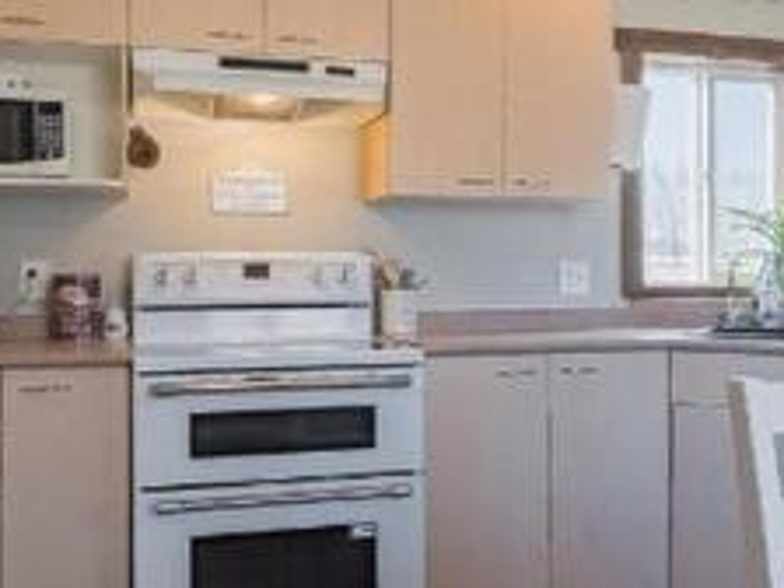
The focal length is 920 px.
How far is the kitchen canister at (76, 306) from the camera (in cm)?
286.7
